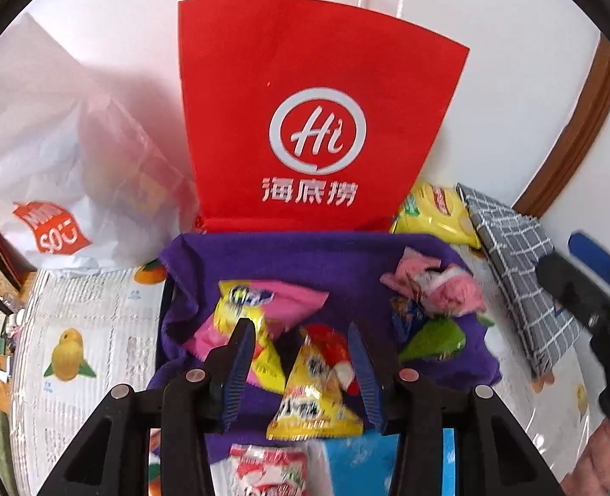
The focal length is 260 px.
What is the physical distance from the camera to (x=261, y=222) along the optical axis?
28.6cm

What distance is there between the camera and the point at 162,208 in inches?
9.87

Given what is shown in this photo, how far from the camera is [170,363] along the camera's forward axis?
186 mm

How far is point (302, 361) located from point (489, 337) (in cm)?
26.8

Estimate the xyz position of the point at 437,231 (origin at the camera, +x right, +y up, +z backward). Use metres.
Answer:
(0.188, 0.024, -0.341)

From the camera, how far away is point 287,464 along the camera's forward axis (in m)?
0.15

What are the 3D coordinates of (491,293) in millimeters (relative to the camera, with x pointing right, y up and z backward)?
(284, -66, -321)

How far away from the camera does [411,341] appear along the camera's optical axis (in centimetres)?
23.9

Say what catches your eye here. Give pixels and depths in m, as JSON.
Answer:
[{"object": "purple cloth", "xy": [298, 257], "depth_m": 0.306}]

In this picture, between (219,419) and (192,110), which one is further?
(192,110)

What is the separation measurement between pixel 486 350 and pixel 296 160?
285mm

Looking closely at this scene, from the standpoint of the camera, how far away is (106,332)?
214 millimetres

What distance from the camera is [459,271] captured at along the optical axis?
240mm

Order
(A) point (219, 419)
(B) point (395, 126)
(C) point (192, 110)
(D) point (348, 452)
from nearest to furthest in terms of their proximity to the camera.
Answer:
(A) point (219, 419)
(D) point (348, 452)
(C) point (192, 110)
(B) point (395, 126)

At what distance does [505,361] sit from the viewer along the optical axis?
25.0cm

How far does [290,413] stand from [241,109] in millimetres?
235

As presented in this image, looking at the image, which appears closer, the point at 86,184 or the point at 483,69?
the point at 86,184

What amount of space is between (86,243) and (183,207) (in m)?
0.12
